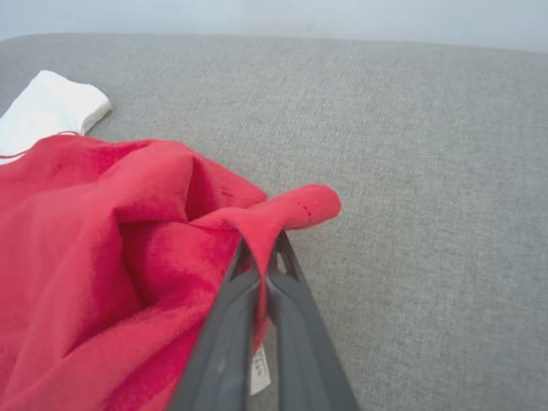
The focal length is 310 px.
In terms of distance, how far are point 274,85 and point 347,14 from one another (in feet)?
0.733

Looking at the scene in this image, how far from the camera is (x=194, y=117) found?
0.225 m

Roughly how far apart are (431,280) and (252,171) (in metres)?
0.115

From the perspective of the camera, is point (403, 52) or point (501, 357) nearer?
point (501, 357)

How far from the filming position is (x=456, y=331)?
0.432ft

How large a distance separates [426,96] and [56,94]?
0.967ft

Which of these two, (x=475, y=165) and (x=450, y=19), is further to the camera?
(x=450, y=19)

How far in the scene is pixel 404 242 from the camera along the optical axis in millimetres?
154

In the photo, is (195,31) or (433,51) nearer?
(433,51)

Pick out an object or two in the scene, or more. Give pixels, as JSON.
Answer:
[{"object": "white label", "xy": [260, 370]}]

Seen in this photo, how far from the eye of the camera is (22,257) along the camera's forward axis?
16.1 centimetres

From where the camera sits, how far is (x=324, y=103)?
216 millimetres

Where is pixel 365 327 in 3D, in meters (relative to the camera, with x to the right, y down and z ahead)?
(0.041, 0.055, 0.138)

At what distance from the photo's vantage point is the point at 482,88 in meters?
0.206

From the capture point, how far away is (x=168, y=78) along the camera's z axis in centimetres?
26.2

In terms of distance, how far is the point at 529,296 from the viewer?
13.4cm

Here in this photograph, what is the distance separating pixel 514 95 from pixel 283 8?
31.1 centimetres

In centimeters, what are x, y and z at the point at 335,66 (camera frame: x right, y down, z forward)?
(5.0, -11.2, 24.2)
